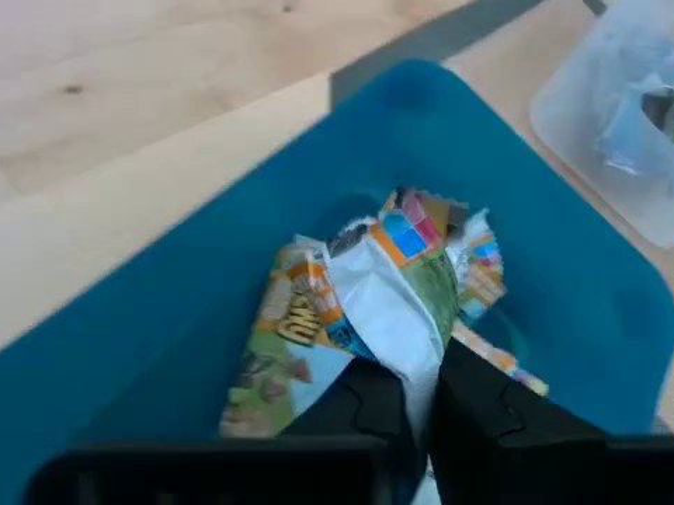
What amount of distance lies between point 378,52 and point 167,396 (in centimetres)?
19.6

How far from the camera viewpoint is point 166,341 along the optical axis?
0.152 meters

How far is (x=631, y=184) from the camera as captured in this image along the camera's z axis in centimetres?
24.7

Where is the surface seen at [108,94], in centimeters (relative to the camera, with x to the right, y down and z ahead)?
(-8.8, -6.1, 18.1)

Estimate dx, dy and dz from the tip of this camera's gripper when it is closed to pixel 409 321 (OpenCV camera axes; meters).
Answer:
(-0.003, -0.008, -0.026)

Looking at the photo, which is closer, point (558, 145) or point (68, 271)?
point (68, 271)

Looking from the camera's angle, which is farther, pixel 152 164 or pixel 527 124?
pixel 527 124

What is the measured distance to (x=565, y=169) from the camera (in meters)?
0.261

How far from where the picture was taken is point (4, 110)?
16.6 cm

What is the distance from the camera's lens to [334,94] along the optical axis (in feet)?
0.727

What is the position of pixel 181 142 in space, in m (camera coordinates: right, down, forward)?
(-0.061, -0.044, 0.184)

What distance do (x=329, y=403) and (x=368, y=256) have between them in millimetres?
29

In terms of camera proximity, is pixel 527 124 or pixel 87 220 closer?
pixel 87 220

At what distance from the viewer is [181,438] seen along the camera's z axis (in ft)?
0.474

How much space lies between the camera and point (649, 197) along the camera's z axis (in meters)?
0.245

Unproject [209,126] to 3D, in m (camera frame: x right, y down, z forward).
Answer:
(-0.052, -0.052, 0.191)

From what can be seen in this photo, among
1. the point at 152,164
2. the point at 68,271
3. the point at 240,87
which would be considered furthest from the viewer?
the point at 240,87

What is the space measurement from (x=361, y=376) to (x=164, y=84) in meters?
0.164

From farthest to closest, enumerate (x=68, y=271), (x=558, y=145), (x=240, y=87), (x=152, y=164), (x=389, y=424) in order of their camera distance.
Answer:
(x=558, y=145) > (x=240, y=87) > (x=152, y=164) > (x=68, y=271) > (x=389, y=424)

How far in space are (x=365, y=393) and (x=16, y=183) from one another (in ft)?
0.489

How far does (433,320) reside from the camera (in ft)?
0.272

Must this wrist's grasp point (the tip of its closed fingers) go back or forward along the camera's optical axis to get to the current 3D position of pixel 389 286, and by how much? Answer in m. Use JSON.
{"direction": "back", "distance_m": 0.025}

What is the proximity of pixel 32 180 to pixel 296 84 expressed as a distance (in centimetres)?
11.5

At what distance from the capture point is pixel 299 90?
215 mm

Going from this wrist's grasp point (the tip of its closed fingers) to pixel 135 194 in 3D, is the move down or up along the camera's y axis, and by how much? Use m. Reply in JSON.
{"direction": "up", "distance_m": 0.042}

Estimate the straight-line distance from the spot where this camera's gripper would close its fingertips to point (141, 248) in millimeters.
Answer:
103

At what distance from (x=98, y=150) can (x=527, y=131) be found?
0.221m
